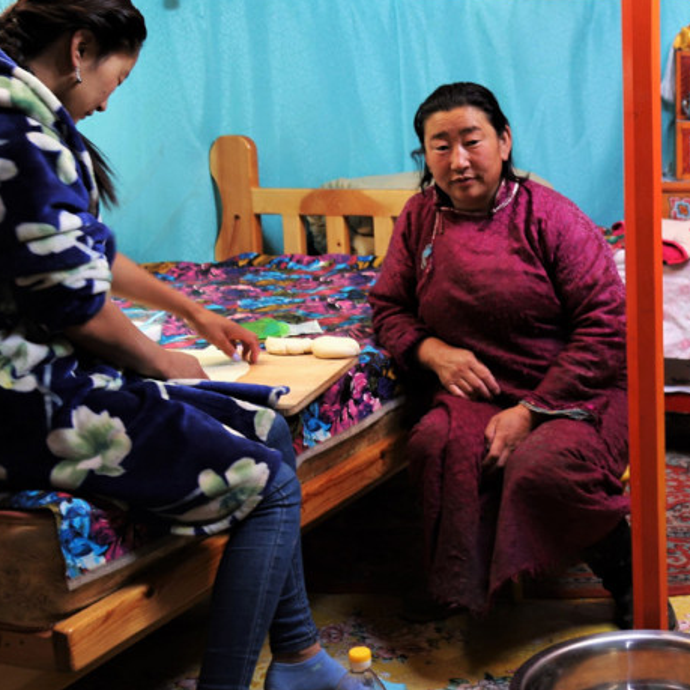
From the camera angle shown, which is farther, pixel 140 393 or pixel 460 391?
pixel 460 391

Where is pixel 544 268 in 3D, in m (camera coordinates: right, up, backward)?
(0.45, 0.17, -2.41)

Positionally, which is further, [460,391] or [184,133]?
[184,133]

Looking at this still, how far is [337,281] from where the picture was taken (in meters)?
3.45

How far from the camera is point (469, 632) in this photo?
7.99 ft

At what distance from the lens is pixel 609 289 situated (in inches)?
94.5

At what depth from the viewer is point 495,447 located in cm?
225

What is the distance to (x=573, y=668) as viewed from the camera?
77.7 inches

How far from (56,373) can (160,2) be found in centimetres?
273

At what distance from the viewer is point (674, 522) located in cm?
298

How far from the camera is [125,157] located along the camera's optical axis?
13.0ft

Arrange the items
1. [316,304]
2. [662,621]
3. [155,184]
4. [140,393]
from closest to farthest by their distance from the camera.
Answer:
[140,393], [662,621], [316,304], [155,184]

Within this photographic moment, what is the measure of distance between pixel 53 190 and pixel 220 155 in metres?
2.70

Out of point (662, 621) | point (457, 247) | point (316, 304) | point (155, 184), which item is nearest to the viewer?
point (662, 621)

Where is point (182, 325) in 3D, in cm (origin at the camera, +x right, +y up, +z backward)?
(-40, 5, -273)

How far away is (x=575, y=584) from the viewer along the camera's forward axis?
8.71 ft

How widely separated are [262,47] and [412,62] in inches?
26.1

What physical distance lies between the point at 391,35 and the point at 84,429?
321cm

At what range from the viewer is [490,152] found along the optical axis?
2417 mm

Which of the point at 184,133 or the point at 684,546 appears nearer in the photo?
the point at 684,546

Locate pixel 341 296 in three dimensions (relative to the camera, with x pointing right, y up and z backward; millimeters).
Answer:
(-8, 143, -3194)

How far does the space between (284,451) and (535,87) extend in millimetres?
3132

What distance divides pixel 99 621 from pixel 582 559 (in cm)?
123
